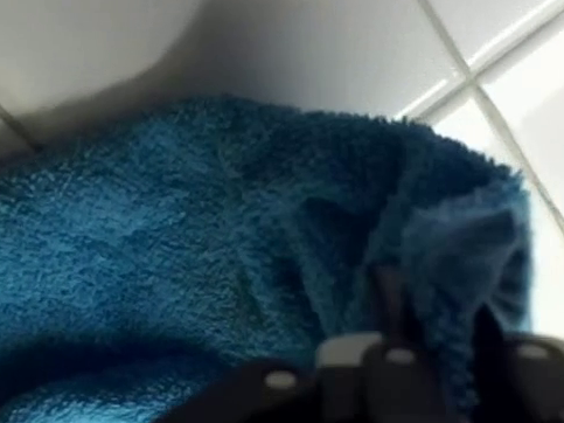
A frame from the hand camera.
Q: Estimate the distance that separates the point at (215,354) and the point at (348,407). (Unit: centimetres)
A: 14.5 cm
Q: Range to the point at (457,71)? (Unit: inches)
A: 10.1 in
